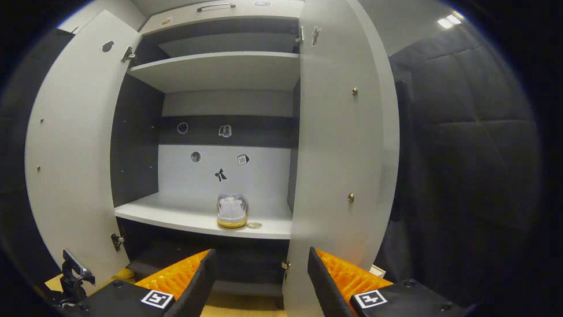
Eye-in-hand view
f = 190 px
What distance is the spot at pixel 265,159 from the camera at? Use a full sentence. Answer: Along the camera's viewing axis, the spot at pixel 265,159 is 62.9 cm out.
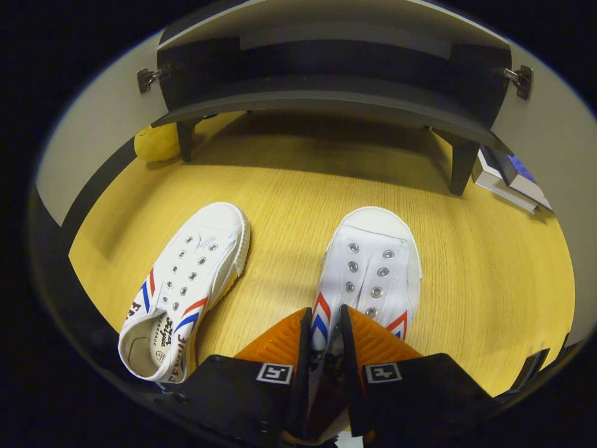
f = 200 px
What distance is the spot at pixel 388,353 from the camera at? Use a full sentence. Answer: Along the camera's viewing axis, the spot at pixel 388,353 is 7.3 cm out.
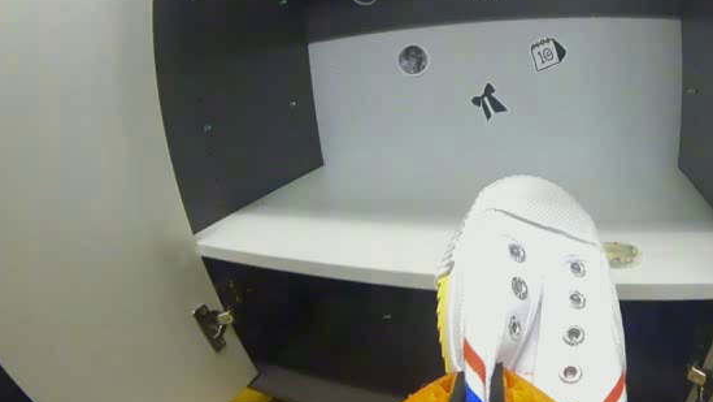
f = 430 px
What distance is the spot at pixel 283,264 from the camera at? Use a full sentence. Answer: Along the camera's viewing axis, the spot at pixel 283,264 is 34.4 cm out.
